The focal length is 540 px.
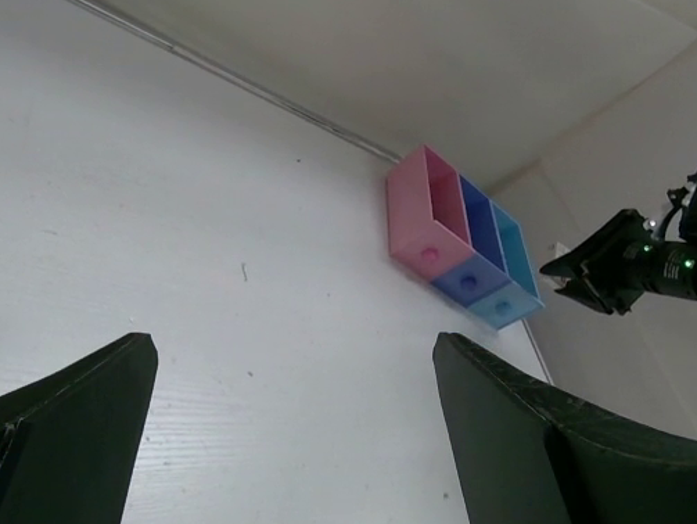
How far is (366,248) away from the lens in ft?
2.107

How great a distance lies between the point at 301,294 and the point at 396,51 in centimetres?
37.3

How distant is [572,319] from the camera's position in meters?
0.875

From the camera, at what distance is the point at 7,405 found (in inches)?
3.40

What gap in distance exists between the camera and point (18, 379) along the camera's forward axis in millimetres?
294

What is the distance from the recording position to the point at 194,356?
0.388 metres

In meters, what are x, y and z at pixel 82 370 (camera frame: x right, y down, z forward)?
(-0.053, 0.022, 0.104)

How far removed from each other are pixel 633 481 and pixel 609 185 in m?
0.897

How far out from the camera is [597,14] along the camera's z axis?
2.388 feet

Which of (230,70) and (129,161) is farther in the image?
(230,70)

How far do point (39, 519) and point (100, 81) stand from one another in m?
0.477

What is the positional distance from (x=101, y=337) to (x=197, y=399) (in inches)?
3.08

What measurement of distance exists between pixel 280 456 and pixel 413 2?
53.3 centimetres

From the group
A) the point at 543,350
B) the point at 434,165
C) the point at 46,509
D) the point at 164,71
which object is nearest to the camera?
the point at 46,509

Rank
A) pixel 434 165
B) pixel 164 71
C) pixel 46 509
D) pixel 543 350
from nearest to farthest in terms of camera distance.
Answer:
pixel 46 509 → pixel 164 71 → pixel 434 165 → pixel 543 350

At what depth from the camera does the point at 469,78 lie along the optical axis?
775mm

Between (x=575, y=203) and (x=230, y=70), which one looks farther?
(x=575, y=203)

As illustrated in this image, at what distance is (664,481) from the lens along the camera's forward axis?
0.196ft

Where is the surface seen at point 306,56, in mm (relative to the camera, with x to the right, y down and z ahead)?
(-53, -257, 685)

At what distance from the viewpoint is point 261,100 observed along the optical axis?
0.655 meters

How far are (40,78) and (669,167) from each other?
811mm

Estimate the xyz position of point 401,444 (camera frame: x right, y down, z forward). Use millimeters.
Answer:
(48, 169, 499)

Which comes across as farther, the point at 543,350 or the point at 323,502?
the point at 543,350
